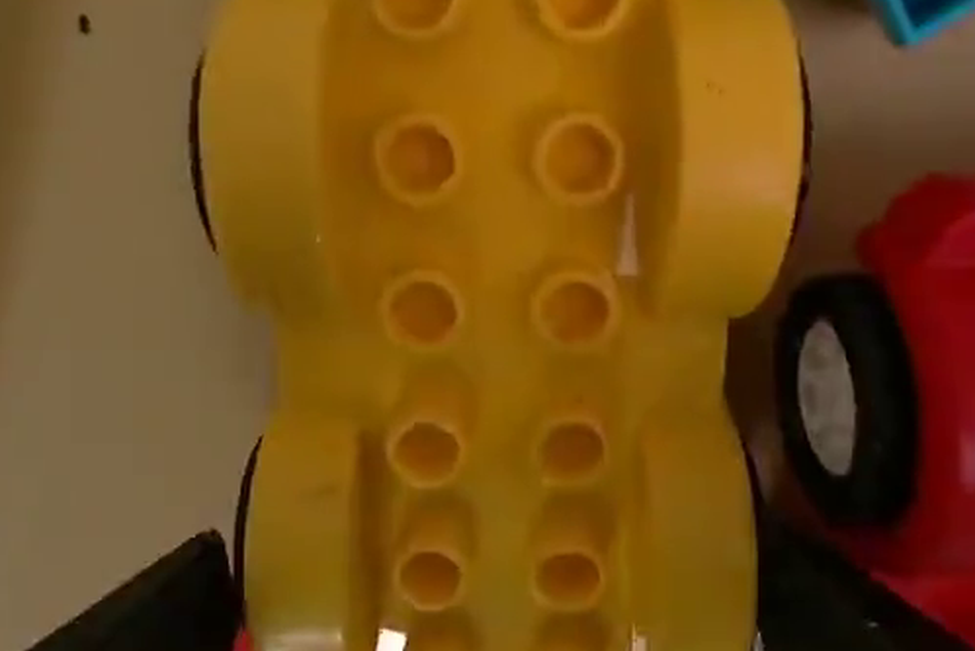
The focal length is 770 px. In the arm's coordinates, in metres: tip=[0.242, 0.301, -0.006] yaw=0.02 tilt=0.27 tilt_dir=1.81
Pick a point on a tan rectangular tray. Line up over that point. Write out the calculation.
Tan rectangular tray: pixel (75, 384)
Going straight down, the gripper lands at: (497, 571)
Error right in the image: about -0.064 m
Error up in the image: about 0.018 m
Image right, in the arm's axes = (cos(yaw), sin(yaw)) = (cos(0.02), sin(0.02)) = (1.000, 0.020)
Image up, in the arm's axes = (-sin(yaw), cos(yaw)) = (-0.020, 1.000)
Move = error right * image right + error up * image up = -0.064 * (1.000, 0.020) + 0.018 * (-0.020, 1.000) = (-0.064, 0.017) m
Target = tip + move = (0.242, 0.301) + (-0.064, 0.017) = (0.178, 0.318) m
Length of the move = sqrt((-0.064)^2 + 0.017^2) = 0.066 m
Lined up before the move (within 0.02 m)? 0.066 >= 0.02, so no
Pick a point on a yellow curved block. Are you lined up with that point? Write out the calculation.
Yellow curved block: pixel (501, 145)
Going straight down, the gripper lands at: (497, 571)
Error right in the image: about 0.001 m
Error up in the image: about 0.052 m
Image right, in the arm's axes = (cos(yaw), sin(yaw)) = (cos(0.02), sin(0.02)) = (1.000, 0.020)
Image up, in the arm's axes = (-sin(yaw), cos(yaw)) = (-0.020, 1.000)
Move = error right * image right + error up * image up = 0.001 * (1.000, 0.020) + 0.052 * (-0.020, 1.000) = (0.000, 0.052) m
Target = tip + move = (0.242, 0.301) + (0.000, 0.052) = (0.242, 0.353) m
Length of the move = sqrt(0.000^2 + 0.052^2) = 0.052 m
Lined up (within 0.02 m)? 0.052 >= 0.02, so no
